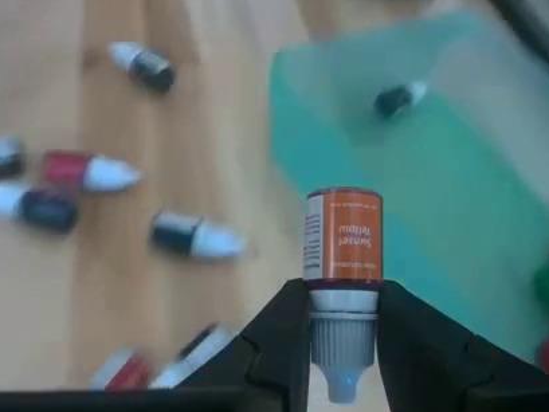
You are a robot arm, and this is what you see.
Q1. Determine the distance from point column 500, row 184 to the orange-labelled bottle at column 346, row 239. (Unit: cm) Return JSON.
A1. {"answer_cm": 26}

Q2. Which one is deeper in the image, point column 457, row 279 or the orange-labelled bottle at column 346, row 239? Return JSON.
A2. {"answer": "point column 457, row 279"}

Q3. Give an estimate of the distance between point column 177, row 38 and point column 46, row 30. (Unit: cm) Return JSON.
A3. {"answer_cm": 9}

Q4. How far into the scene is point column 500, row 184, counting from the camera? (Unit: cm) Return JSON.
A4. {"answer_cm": 31}

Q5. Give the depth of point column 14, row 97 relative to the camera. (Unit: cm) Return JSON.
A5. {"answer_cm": 28}

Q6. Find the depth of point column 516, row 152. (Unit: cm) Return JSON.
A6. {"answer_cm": 33}

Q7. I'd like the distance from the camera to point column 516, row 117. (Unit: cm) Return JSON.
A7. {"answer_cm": 34}

